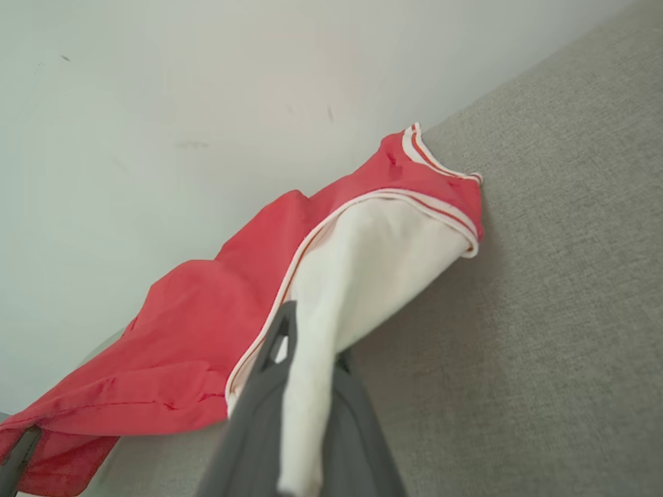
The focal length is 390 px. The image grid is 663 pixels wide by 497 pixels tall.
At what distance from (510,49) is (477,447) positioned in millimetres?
387

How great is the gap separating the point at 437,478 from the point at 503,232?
12.3cm

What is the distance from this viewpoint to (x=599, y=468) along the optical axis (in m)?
0.129

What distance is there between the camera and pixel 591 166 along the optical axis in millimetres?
197

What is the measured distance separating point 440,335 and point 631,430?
8.3cm

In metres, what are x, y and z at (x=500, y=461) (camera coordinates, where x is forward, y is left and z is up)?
(0.149, -0.065, -0.082)

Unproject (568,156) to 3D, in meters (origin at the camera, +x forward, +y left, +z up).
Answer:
(0.209, -0.125, 0.048)

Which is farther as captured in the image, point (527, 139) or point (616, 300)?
point (527, 139)

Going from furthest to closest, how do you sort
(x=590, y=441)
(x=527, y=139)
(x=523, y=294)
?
(x=527, y=139) → (x=523, y=294) → (x=590, y=441)

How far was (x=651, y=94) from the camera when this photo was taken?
0.199m

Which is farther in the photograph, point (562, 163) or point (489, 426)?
point (562, 163)

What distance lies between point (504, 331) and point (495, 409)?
35mm

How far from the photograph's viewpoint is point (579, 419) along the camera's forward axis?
14.0 centimetres

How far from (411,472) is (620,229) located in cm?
13.8

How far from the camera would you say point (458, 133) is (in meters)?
0.288

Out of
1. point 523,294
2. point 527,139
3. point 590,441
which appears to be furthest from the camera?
point 527,139

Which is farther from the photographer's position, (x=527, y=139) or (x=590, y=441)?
(x=527, y=139)

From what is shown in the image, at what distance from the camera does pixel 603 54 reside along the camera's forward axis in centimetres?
23.9

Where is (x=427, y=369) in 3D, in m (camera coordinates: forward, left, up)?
(0.190, -0.047, -0.059)

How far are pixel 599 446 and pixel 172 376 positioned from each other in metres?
0.248

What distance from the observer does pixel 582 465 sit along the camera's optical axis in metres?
0.132

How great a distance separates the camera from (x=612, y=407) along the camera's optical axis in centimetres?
13.5

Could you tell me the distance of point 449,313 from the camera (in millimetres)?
199
